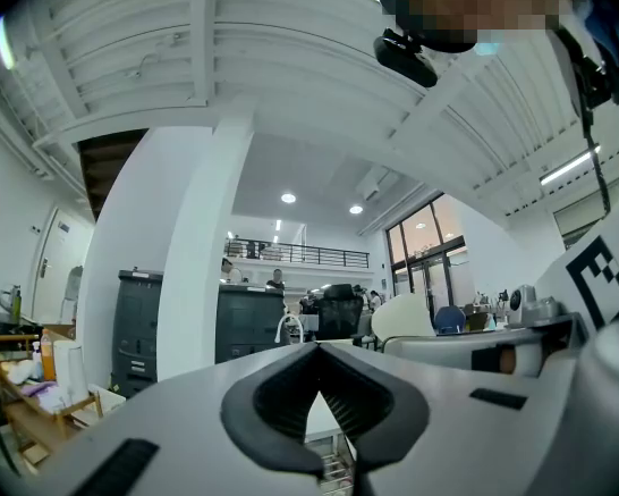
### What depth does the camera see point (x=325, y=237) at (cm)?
725.2 centimeters or so.

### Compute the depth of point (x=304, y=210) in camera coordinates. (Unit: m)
Its depth is about 6.874 meters.

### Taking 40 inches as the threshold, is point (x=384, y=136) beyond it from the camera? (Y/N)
Y

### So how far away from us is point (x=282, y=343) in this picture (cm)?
I'd estimate 117.4 centimeters.

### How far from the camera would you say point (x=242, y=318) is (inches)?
It's 42.7 inches away.

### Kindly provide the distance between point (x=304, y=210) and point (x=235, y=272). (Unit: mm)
About 5035 millimeters, straight-line.

